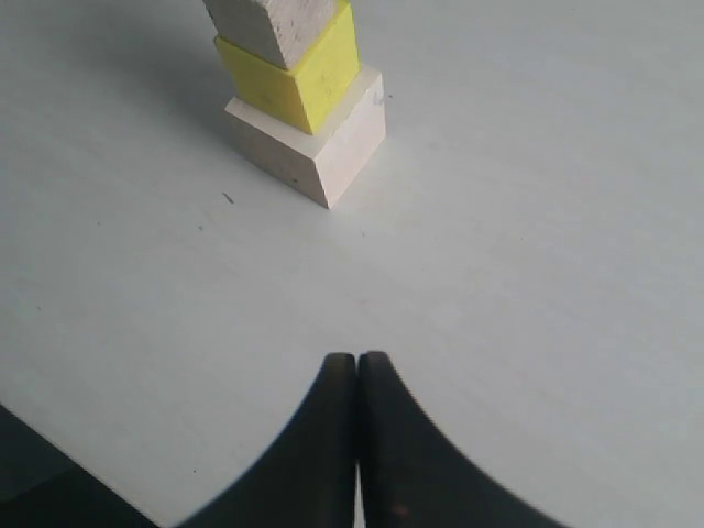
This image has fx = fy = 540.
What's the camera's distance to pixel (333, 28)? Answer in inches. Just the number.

12.4

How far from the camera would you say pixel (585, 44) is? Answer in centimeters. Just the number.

45.8

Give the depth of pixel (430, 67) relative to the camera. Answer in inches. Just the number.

18.3

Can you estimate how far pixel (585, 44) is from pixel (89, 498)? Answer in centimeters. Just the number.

53.0

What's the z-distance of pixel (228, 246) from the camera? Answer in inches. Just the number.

16.7

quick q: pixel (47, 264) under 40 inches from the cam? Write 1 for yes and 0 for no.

1

